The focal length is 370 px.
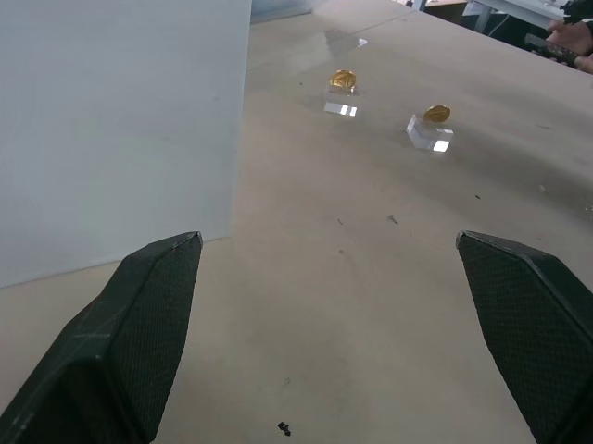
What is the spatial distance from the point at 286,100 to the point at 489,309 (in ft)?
0.972

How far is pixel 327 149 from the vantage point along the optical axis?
29.2 cm

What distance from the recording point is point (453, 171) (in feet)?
0.988

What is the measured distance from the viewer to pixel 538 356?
0.068 meters

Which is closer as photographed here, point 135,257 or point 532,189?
point 135,257

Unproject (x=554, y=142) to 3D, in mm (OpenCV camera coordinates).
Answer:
(271, -85, 379)

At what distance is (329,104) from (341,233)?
168mm

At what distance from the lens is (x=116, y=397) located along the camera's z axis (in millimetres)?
58

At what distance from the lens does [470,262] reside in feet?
0.306

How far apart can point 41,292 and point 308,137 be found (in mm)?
213

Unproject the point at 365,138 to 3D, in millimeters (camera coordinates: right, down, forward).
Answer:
(59, -74, 316)

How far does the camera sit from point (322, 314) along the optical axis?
17.6 centimetres

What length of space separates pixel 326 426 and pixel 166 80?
5.72 inches

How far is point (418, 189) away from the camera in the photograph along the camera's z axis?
0.897 feet

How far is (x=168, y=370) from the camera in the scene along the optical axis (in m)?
0.074

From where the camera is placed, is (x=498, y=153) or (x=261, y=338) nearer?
(x=261, y=338)

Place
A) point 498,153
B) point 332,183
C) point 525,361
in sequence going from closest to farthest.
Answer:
point 525,361 → point 332,183 → point 498,153

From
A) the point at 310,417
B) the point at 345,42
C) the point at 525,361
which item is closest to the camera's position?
the point at 525,361

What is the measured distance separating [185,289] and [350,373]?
9.6 centimetres

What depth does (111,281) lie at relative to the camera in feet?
0.225

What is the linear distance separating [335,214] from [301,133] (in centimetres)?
9.8

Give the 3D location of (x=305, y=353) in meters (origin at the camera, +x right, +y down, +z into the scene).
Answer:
(0.004, 0.057, 0.159)

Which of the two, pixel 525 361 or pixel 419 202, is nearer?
pixel 525 361
